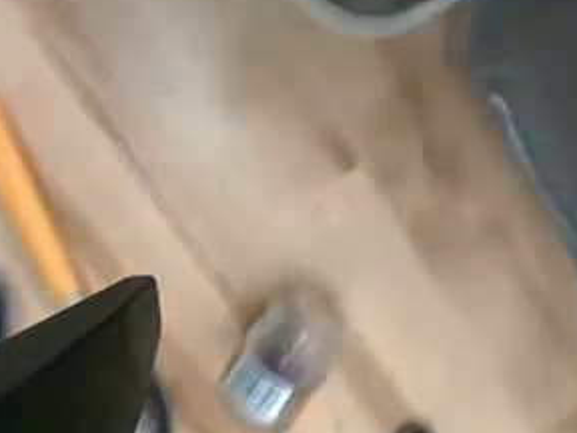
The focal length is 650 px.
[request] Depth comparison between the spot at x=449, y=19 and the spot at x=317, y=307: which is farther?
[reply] spot at x=317, y=307
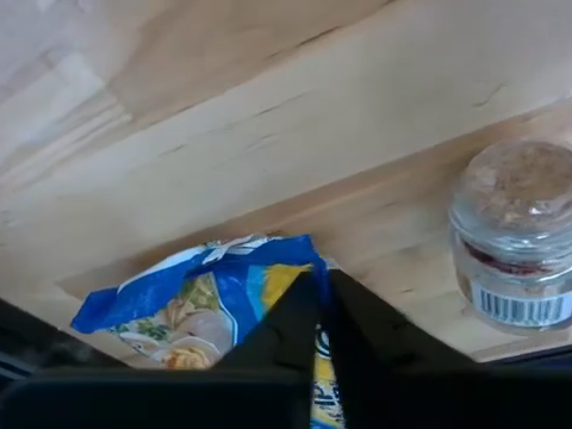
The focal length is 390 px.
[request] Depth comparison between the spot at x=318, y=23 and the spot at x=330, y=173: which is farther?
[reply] spot at x=330, y=173
